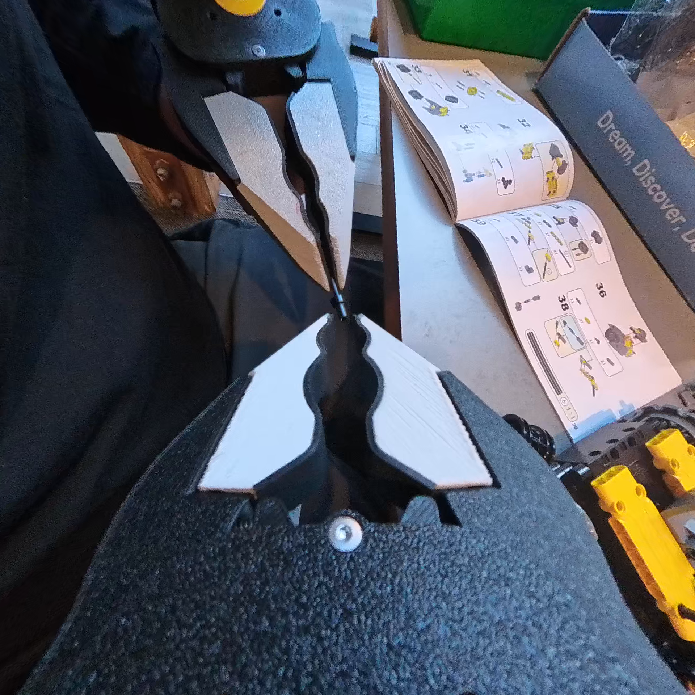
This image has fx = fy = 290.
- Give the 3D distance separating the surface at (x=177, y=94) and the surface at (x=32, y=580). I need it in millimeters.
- ~219 millimeters
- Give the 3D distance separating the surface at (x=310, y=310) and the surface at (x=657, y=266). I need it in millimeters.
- ~330 millimeters
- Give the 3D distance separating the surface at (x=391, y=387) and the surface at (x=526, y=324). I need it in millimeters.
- ~173 millimeters
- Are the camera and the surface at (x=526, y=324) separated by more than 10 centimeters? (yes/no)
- yes
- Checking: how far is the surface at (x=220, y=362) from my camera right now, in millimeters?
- ~258 millimeters
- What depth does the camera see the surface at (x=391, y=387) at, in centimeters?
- ~9 centimeters
